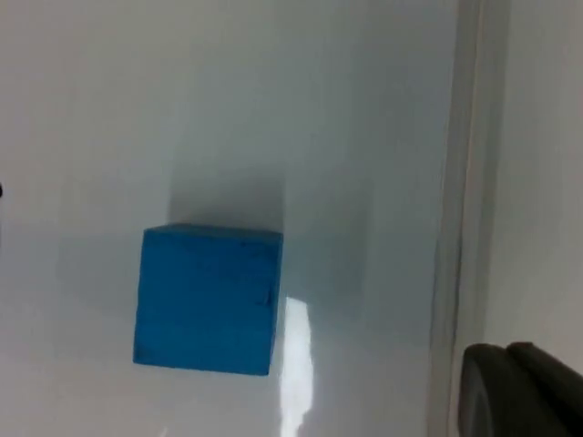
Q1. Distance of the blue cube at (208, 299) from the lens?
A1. 197 mm

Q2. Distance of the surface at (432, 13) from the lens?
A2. 241 mm

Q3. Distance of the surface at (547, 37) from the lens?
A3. 241 mm

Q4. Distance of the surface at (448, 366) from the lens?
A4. 246 mm

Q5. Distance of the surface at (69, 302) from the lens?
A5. 254 mm

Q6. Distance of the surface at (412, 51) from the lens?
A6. 242 mm

